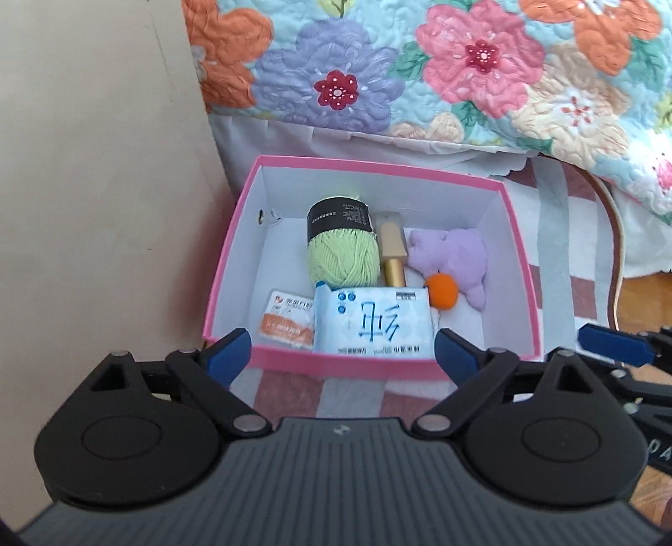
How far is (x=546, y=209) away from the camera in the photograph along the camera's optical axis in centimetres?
41.8

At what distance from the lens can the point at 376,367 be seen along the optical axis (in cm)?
25.2

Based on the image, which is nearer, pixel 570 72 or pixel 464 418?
pixel 464 418

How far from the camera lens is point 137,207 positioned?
7.20 inches

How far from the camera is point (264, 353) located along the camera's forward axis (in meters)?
0.238

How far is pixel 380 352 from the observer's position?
0.290 metres

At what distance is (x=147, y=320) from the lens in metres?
0.214

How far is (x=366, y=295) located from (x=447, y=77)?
282 millimetres

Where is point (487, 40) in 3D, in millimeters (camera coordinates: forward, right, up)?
(275, 176, 261)

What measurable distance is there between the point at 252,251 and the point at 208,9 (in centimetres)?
26.4

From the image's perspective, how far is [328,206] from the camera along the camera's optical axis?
13.23 inches

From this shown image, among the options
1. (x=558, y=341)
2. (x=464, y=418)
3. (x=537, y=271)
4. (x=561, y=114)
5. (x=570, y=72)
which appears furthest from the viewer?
(x=537, y=271)

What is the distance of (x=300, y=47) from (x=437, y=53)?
6.65 inches

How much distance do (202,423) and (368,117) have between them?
346 millimetres

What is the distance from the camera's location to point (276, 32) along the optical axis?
0.764ft

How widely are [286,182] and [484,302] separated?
0.273m

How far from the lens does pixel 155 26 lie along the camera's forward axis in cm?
13.7

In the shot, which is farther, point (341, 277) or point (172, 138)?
point (341, 277)

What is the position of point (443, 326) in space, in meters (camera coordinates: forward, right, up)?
(0.346, 0.121, -0.077)

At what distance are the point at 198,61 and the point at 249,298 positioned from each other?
262 millimetres

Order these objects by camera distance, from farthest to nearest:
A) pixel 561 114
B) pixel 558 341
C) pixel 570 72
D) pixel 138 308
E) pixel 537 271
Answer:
pixel 537 271, pixel 558 341, pixel 561 114, pixel 570 72, pixel 138 308

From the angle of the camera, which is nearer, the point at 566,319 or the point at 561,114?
the point at 561,114

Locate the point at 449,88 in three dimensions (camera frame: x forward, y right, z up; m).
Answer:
(0.337, 0.139, 0.216)
